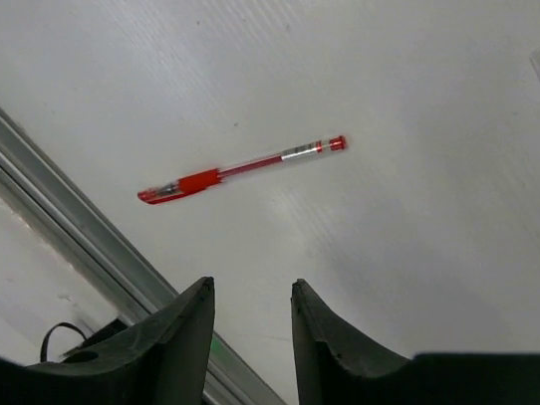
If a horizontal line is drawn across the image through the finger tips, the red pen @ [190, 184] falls above it.
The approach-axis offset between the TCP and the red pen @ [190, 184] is 12cm.
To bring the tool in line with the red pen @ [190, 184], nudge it left.
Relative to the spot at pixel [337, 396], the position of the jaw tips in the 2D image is higher.
